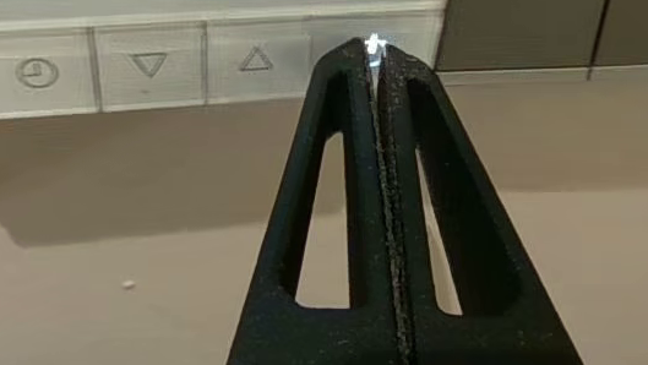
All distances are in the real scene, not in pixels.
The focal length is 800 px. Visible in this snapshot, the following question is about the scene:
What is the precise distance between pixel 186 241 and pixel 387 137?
0.075 m

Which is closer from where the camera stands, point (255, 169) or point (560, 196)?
point (255, 169)

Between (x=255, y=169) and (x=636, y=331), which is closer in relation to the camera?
(x=255, y=169)

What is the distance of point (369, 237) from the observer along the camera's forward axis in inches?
3.60

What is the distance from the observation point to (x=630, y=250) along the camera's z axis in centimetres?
20.4

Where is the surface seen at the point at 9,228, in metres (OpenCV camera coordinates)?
(-0.061, 0.009, 0.155)

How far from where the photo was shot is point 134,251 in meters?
0.166

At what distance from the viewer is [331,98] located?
0.114 meters

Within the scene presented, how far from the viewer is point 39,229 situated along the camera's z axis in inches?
6.17

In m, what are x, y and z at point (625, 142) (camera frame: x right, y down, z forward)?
(0.067, -0.009, 0.177)

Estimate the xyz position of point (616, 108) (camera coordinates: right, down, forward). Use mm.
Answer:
(62, -16, 170)

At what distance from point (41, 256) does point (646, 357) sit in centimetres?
17.3

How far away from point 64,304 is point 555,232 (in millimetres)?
113

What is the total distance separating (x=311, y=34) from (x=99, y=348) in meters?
0.100

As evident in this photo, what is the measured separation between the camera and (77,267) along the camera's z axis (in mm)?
166

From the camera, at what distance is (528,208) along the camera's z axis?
18.5 cm

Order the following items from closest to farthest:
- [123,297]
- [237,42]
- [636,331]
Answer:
[237,42] < [123,297] < [636,331]

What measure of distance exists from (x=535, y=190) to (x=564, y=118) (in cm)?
2.0

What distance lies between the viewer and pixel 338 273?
0.614 feet

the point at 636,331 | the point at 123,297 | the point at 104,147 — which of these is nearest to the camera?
the point at 104,147

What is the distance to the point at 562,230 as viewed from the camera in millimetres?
193

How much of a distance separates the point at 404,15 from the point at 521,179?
6.9 centimetres

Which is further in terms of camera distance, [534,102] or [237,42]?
[534,102]
